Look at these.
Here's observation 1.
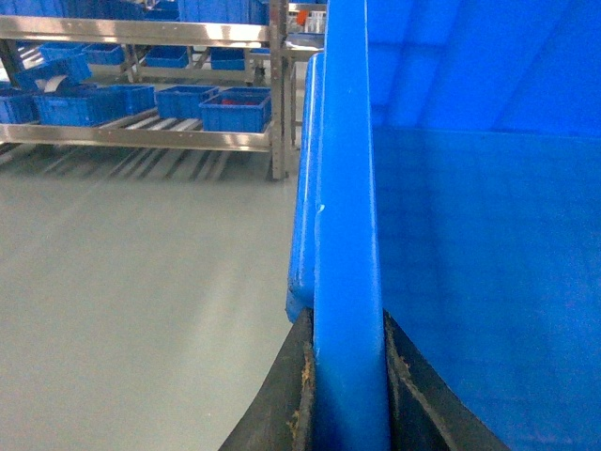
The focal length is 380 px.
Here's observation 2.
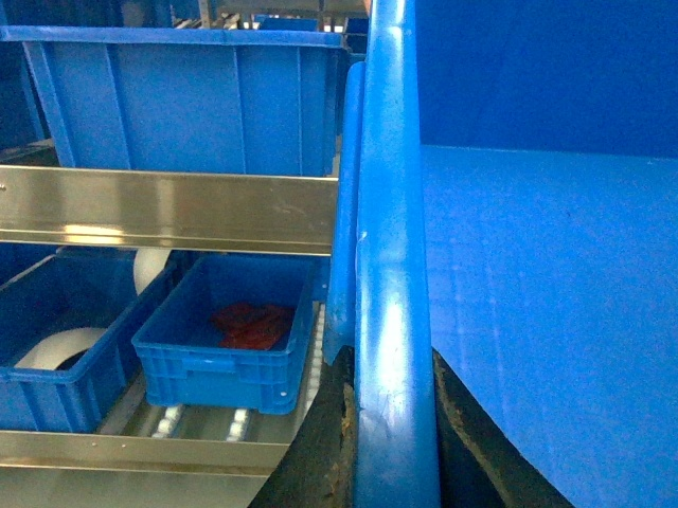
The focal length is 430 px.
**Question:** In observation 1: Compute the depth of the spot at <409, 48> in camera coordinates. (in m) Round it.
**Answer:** 0.25

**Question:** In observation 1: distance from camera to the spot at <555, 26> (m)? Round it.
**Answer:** 0.24

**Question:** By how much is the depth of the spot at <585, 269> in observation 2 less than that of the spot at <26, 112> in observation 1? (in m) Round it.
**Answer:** 1.80

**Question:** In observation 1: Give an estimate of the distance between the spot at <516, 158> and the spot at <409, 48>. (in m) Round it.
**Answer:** 0.13

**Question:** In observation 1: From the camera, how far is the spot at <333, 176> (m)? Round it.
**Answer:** 0.10

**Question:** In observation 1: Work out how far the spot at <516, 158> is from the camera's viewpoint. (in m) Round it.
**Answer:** 0.30

